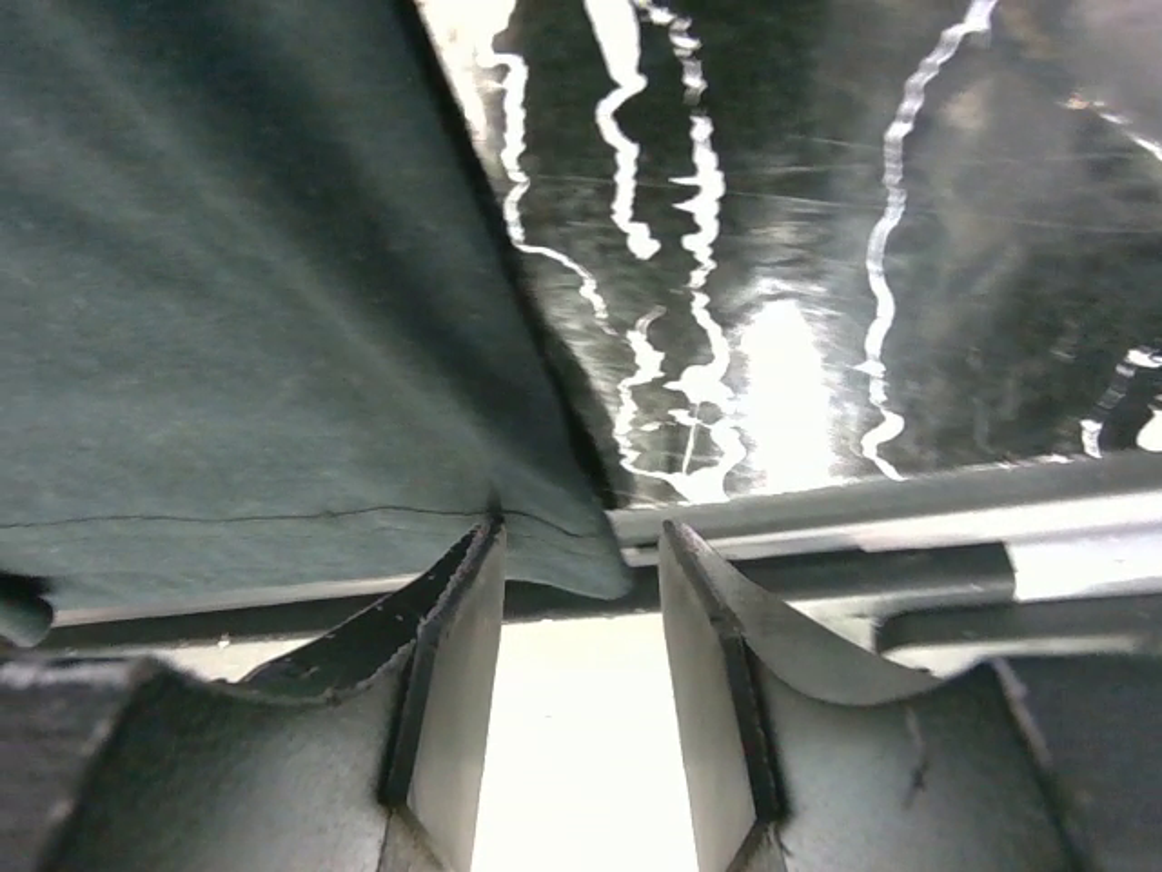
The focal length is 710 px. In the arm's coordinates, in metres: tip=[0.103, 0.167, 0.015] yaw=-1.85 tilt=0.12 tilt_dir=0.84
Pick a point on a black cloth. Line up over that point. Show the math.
Black cloth: pixel (276, 380)
Going straight down, the gripper lands at: (584, 504)
Gap right in the image ≈ -0.060 m
Gap up in the image ≈ 0.031 m
Image right, in the arm's axes = (cos(yaw), sin(yaw)) = (cos(-1.85), sin(-1.85)) = (-0.276, -0.961)
Image up, in the arm's axes = (-sin(yaw), cos(yaw)) = (0.961, -0.276)
Move = gap right × image right + gap up × image up = -0.060 × (-0.276, -0.961) + 0.031 × (0.961, -0.276) = (0.046, 0.049) m
New position = tip + move = (0.103, 0.167) + (0.046, 0.049) = (0.149, 0.216) m
Distance to move = √(0.046² + 0.049²) = 0.067 m
Lined up before the move (within 0.02 m)? 0.067 ≥ 0.02, so no
